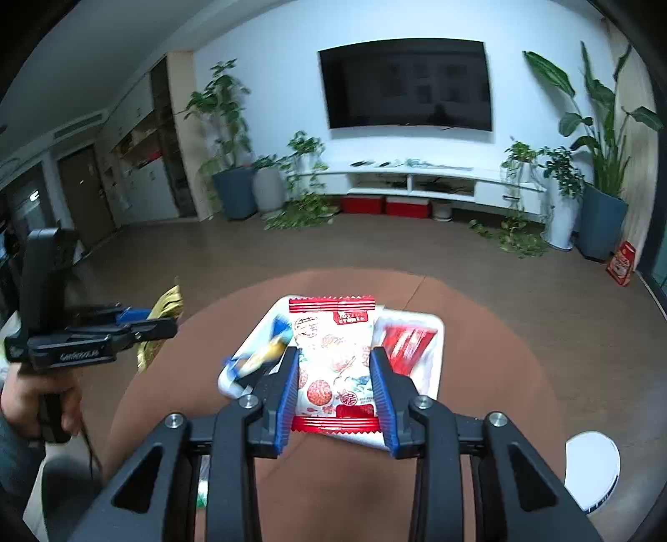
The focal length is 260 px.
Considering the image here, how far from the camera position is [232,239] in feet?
6.849

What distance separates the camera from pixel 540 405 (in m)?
0.219

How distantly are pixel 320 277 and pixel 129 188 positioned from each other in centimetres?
451.2

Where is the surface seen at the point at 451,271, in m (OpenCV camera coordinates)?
(0.638, -0.104, 1.293)

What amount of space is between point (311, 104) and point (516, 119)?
1669 mm

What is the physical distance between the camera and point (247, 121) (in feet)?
6.579

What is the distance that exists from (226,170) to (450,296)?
8.132 ft

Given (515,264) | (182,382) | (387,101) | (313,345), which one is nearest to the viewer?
(313,345)

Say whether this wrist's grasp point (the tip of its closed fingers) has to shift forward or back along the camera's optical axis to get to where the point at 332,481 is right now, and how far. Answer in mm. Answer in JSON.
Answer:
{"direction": "forward", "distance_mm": 82}

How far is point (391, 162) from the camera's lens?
6.024 feet

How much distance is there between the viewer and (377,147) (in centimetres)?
183.0

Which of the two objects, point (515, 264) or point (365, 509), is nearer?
point (365, 509)

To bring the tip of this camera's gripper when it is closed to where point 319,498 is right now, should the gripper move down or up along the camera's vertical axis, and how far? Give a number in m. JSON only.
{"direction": "down", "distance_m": 0.175}

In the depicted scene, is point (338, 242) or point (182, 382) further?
point (338, 242)

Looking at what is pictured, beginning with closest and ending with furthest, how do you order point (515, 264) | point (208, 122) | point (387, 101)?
1. point (515, 264)
2. point (387, 101)
3. point (208, 122)

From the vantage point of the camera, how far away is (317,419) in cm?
9.9

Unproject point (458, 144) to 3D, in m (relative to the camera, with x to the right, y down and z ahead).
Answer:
(0.934, -1.112, 1.537)

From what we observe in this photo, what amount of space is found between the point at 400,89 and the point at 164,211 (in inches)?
129.54

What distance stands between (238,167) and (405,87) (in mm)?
1697

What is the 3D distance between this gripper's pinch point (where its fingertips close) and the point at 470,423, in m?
0.077

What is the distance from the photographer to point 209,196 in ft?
8.517

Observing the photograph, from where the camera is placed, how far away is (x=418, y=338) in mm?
292

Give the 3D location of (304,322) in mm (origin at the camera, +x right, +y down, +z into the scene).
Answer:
(-15, 16, 121)

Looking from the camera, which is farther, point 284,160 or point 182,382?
point 284,160

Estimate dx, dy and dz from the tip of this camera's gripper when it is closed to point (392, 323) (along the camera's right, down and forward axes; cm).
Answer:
(7.7, 0.9, 21.6)

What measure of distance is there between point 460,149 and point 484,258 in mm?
902

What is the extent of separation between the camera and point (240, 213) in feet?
7.795
